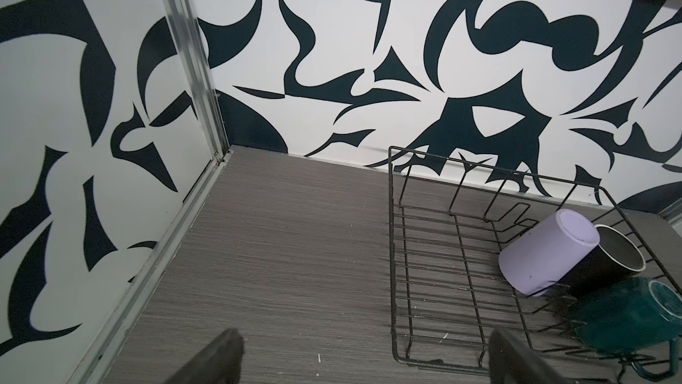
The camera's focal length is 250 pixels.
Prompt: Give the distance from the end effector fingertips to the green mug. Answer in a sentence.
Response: The green mug lies roughly 439 millimetres from the fingertips.

